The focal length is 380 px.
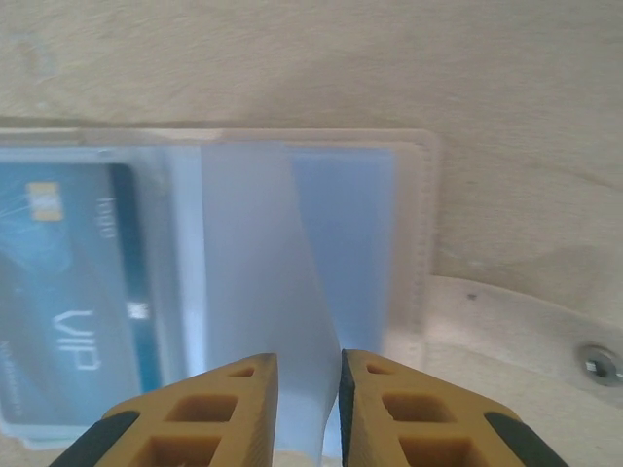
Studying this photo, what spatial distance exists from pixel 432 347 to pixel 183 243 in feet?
0.272

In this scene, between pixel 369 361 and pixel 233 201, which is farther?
pixel 233 201

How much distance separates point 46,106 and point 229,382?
98mm

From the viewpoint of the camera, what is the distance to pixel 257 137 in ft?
0.354

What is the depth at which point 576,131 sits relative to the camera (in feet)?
0.336

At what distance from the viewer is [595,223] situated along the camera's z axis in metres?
0.108

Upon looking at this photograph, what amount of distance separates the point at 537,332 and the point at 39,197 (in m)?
0.154

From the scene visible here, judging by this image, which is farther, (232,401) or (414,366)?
(414,366)

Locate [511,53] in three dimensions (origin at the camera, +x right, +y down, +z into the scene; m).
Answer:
(0.053, -0.046, 0.099)

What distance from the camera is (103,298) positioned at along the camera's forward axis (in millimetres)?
119

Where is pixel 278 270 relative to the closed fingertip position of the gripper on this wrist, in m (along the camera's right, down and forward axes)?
(-0.009, -0.022, 0.017)

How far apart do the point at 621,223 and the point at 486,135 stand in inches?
1.83

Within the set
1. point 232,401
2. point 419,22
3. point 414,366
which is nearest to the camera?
point 232,401

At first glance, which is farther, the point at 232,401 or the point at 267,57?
the point at 267,57

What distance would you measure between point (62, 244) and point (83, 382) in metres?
0.048

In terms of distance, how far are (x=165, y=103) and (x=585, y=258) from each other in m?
0.129

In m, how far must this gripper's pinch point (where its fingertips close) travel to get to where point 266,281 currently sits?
0.029

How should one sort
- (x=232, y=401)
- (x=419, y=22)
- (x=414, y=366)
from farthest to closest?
(x=414, y=366)
(x=419, y=22)
(x=232, y=401)

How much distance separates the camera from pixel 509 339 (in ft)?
0.387

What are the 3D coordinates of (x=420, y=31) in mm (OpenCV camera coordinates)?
(29, -52, 99)

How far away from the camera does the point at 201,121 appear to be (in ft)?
0.360

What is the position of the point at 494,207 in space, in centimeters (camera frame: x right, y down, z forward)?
(5.3, -0.7, 10.9)

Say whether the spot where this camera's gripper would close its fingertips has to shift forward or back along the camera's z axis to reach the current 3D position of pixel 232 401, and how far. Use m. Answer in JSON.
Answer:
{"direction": "back", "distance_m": 0.023}

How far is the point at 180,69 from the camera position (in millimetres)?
107

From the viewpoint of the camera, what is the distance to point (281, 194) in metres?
0.108

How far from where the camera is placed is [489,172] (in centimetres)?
10.7

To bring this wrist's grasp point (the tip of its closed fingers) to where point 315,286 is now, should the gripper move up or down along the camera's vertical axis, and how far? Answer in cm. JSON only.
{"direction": "up", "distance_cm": 1.8}
